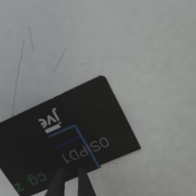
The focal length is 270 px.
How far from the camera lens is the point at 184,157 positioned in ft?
0.545

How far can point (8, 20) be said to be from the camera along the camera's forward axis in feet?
0.446

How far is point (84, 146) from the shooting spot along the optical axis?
162mm

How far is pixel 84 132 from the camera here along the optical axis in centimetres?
15.9

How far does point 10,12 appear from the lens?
13.4 centimetres

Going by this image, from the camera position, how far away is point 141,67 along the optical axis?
0.145 meters

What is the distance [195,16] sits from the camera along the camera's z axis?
0.445 feet

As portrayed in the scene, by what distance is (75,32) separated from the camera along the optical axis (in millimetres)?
138
